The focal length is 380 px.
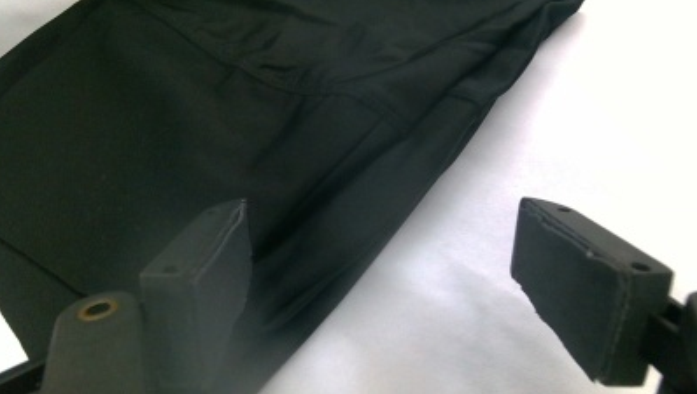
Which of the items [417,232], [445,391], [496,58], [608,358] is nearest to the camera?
[608,358]

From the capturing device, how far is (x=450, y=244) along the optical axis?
143 millimetres

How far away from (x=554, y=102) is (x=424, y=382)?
0.431 feet

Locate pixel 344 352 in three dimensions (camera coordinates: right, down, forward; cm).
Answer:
(-0.1, 5.2, 12.6)

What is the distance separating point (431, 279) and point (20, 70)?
231mm

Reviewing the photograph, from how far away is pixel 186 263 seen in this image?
6.6 cm

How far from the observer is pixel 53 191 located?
0.162 metres

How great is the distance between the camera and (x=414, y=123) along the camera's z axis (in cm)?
15.4

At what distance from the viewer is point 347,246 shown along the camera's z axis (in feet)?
0.402

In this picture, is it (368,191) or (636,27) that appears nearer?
(368,191)

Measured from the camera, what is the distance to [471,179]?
15.5cm

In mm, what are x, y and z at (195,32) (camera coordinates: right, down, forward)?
(-79, -85, 196)

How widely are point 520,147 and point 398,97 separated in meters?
0.056

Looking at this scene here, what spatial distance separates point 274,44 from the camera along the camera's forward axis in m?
0.188

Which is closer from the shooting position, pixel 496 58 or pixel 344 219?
pixel 344 219

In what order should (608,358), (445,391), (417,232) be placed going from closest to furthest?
(608,358) < (445,391) < (417,232)

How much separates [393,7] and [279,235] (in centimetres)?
13.7

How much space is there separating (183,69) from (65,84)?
2.47 inches

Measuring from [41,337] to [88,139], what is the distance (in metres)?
0.090

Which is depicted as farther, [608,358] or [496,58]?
[496,58]

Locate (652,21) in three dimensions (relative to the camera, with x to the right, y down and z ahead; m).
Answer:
(0.151, -0.087, 0.189)

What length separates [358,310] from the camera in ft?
0.403

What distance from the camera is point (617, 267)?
0.065 meters
